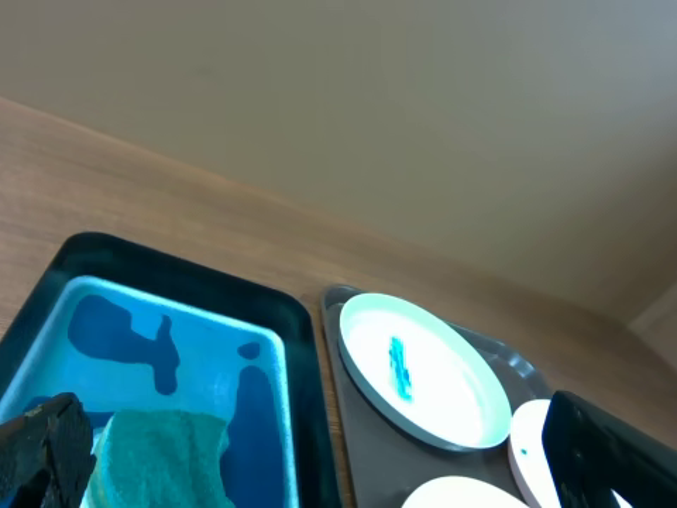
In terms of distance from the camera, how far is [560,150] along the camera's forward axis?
0.717 meters

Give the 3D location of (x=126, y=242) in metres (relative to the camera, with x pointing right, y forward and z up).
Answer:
(-0.156, 0.327, 0.009)

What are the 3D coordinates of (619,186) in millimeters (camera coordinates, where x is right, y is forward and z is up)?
(474, 791, 113)

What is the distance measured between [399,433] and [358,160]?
391mm

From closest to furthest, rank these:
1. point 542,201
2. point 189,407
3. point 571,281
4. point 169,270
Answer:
point 189,407
point 169,270
point 542,201
point 571,281

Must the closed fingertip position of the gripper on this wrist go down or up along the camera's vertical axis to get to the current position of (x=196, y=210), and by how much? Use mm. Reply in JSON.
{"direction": "up", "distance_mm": 81}

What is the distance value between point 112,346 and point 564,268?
2.677ft

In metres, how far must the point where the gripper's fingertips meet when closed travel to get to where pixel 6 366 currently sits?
0.219

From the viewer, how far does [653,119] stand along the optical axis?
0.725 m

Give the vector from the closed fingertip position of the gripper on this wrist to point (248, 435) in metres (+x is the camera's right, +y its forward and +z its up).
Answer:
(-0.053, 0.197, -0.083)

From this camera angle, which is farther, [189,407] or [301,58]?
[301,58]

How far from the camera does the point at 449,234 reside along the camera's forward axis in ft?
2.502

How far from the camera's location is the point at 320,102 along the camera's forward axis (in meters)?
0.585

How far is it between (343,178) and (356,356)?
0.314 metres

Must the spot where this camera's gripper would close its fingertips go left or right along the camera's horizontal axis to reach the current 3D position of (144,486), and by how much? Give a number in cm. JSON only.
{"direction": "left", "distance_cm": 8.4}

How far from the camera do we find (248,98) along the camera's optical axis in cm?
56.0

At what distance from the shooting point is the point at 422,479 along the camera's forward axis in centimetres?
34.2

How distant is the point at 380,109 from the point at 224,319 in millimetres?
375

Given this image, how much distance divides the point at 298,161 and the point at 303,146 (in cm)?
2.3

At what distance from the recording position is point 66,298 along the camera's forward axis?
1.003ft

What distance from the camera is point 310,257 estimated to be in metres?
0.542

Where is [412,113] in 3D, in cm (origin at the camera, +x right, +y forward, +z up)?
(9.9, 62.4, 19.0)

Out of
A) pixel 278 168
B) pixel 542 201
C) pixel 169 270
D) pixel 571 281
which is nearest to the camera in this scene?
pixel 169 270

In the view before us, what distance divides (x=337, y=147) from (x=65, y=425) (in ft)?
1.878

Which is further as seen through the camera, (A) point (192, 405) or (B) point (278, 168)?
(B) point (278, 168)

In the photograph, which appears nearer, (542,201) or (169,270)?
(169,270)

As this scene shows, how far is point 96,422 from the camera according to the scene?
0.248m
